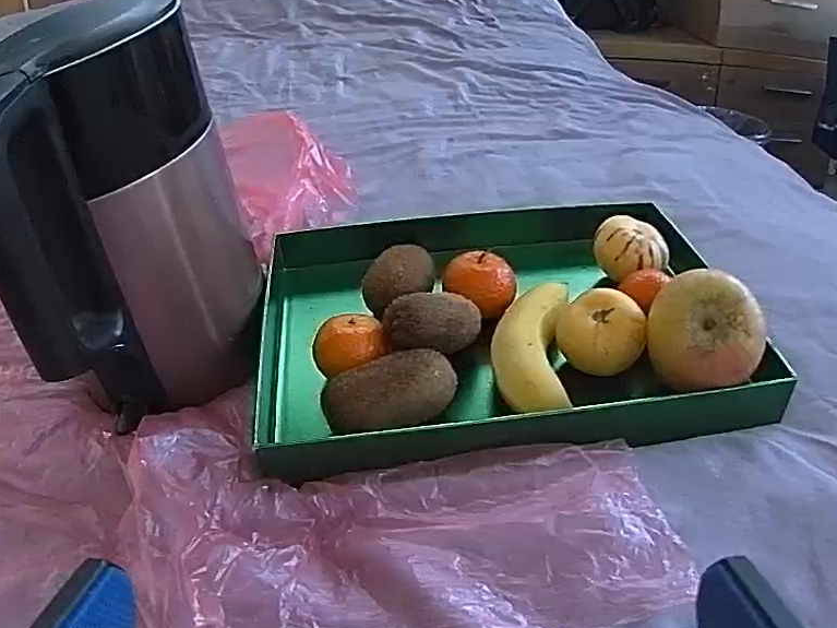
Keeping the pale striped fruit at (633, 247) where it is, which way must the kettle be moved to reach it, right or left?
Right
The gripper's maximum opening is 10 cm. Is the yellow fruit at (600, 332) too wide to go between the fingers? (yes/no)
No
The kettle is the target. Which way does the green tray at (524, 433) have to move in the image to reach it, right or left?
Left
